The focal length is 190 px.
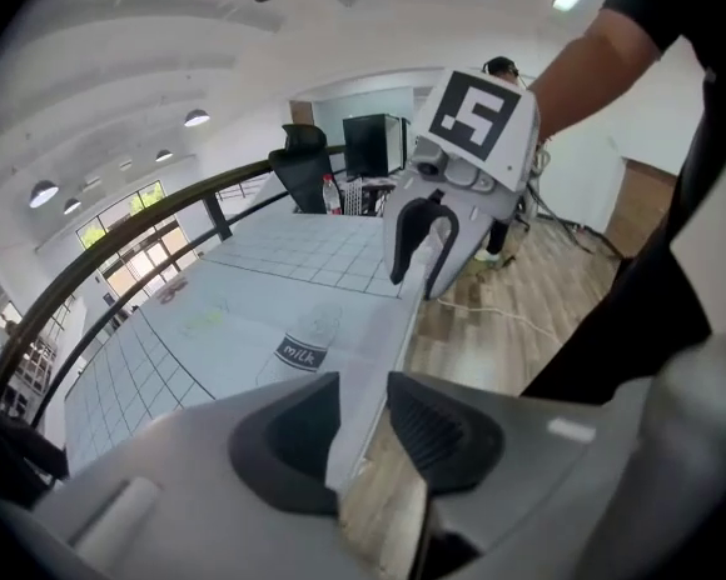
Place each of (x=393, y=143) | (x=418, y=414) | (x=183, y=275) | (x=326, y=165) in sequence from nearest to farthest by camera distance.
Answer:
(x=418, y=414) → (x=183, y=275) → (x=326, y=165) → (x=393, y=143)

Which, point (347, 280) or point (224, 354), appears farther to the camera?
point (347, 280)

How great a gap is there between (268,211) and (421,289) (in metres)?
0.897

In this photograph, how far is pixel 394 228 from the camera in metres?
0.186

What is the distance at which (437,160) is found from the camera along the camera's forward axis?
0.391ft

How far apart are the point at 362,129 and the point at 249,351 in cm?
148.2

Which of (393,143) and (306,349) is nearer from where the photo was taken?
(306,349)

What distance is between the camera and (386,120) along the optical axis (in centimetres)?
99.6

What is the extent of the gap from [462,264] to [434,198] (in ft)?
0.221

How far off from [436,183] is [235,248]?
0.700m

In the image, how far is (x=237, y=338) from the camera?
0.317m

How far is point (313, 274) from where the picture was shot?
440 mm

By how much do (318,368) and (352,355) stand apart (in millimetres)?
54

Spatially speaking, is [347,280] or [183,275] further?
[183,275]

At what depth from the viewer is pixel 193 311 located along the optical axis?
0.376 metres

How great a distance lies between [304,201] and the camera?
0.889 m

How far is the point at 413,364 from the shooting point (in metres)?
0.994

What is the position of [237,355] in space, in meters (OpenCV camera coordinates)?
(-0.220, 0.118, 0.289)

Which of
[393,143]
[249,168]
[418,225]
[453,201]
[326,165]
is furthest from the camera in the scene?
[393,143]

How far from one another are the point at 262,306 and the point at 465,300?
1.329 metres

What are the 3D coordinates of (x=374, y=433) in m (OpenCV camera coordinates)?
(0.015, 0.180, 0.207)

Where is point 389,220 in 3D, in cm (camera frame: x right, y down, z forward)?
(2.8, -7.2, 18.8)

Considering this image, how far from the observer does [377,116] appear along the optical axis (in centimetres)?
97.8
